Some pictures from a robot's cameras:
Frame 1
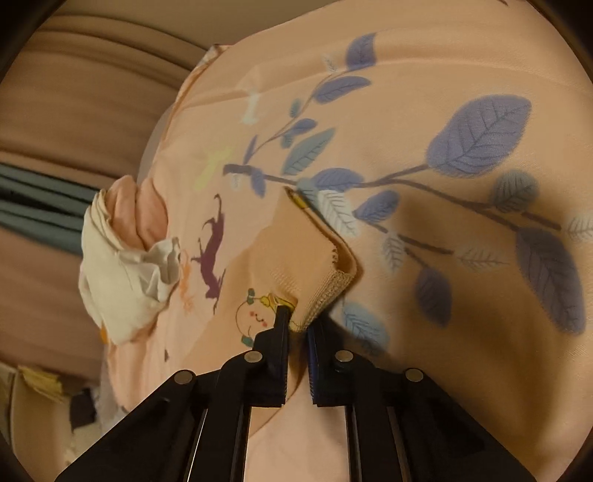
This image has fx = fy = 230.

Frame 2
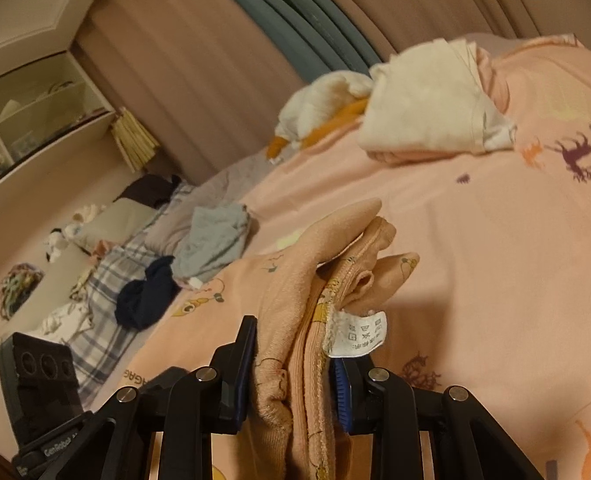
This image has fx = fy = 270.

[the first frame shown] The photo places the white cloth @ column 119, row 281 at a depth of 10.9 inches.
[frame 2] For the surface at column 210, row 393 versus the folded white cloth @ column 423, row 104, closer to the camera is the surface at column 210, row 393.
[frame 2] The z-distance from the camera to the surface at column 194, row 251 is 30.2 inches.
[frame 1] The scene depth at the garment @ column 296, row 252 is 4.6 inches.
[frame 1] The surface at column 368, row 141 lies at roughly 3.9 inches from the camera.
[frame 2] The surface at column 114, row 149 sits 60.3 inches from the camera.
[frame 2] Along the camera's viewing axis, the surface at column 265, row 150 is 53.6 inches out.
